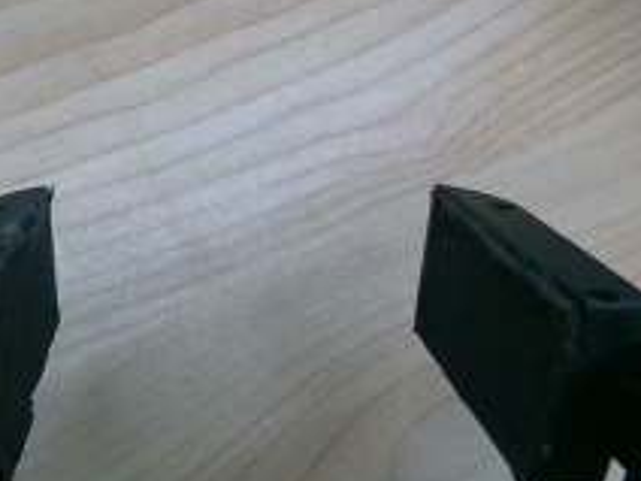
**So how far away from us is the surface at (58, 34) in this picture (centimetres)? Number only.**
14.3

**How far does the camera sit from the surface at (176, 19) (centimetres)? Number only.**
15.2

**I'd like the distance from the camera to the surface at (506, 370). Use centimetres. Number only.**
8.6

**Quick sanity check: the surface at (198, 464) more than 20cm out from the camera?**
nope

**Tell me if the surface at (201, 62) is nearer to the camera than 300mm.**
yep

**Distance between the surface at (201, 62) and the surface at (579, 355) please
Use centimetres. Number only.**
10.5

